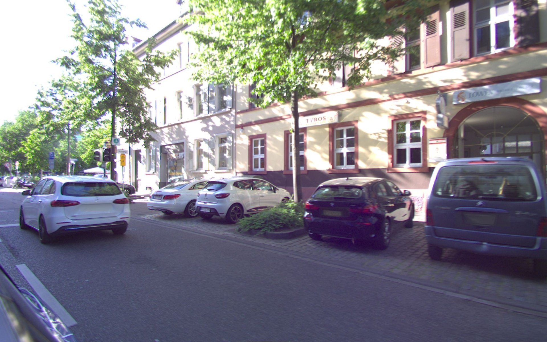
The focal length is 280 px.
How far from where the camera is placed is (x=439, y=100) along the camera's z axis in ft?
31.2

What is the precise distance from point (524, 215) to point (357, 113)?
9.02 meters

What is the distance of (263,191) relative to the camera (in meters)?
10.2

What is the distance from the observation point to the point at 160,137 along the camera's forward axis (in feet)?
79.5

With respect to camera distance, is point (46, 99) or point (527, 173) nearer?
point (527, 173)

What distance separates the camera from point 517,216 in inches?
162

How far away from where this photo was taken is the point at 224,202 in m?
8.91

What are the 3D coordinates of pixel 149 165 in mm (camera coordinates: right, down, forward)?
(-11023, -432, 26294)

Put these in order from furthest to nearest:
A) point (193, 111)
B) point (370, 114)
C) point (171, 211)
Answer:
point (193, 111) > point (370, 114) > point (171, 211)

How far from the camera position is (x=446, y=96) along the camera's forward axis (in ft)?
33.7

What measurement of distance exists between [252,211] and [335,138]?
19.5 feet

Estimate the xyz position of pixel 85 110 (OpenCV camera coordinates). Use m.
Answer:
(-12.04, -3.80, 18.65)

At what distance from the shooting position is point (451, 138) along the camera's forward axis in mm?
10167

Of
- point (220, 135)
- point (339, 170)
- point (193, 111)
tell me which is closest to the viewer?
point (339, 170)

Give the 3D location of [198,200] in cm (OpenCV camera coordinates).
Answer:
(-239, 100, 962)

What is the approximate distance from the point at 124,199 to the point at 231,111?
12453 millimetres

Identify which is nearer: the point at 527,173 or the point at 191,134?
the point at 527,173

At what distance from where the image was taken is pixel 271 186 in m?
10.6

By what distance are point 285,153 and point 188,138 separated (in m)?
9.44

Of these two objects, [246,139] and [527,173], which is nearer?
[527,173]

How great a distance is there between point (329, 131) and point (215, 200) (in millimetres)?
6897

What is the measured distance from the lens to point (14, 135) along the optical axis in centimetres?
4124

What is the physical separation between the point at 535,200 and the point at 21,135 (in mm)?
54828
